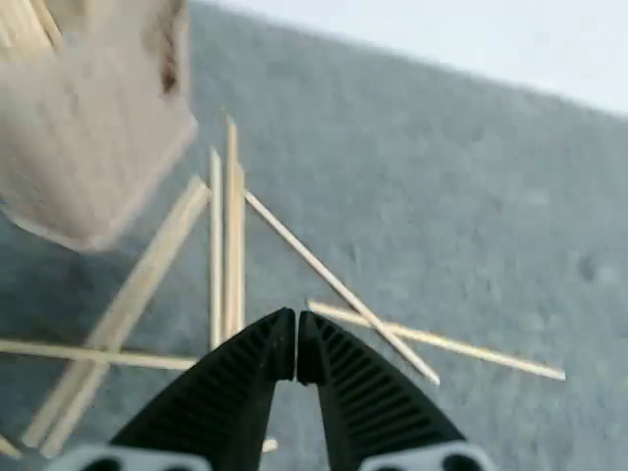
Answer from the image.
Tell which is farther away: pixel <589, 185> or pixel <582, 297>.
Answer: pixel <589, 185>
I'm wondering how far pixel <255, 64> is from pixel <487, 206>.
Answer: 0.245 metres
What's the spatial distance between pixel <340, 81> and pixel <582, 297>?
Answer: 0.282 metres
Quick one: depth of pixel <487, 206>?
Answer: 0.383 metres
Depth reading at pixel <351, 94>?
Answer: 0.416 metres
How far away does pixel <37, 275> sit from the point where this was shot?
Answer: 0.273 metres
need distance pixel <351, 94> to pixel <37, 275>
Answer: 0.293 metres
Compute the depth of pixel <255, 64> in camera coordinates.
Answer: 0.409 metres
